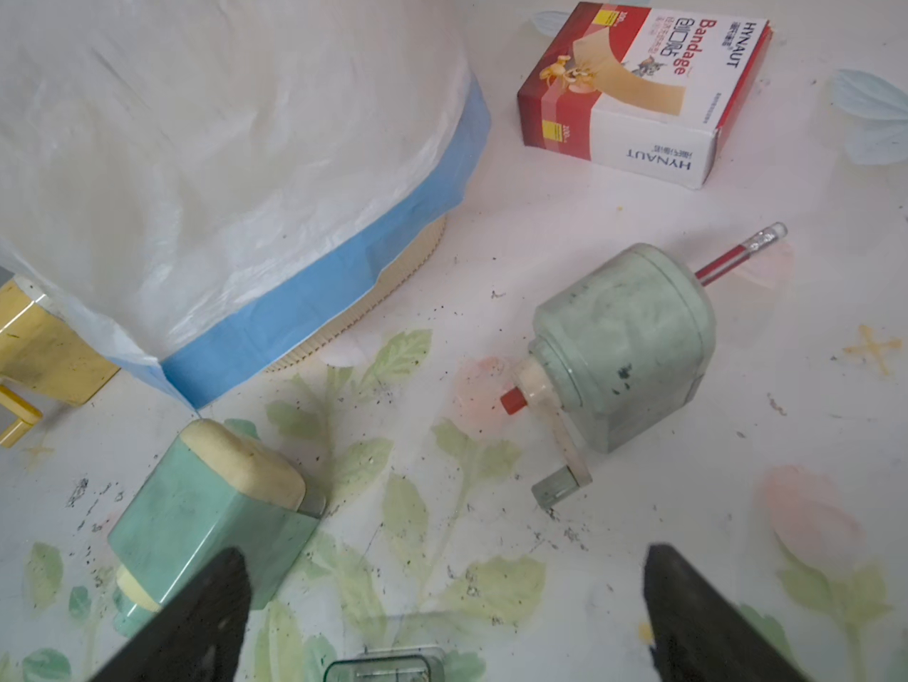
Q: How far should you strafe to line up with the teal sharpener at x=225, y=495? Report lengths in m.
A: Should be 0.096 m left.
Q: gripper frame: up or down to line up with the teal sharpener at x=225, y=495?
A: It's down in the gripper's frame.
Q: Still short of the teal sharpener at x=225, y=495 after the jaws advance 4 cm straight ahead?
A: Yes
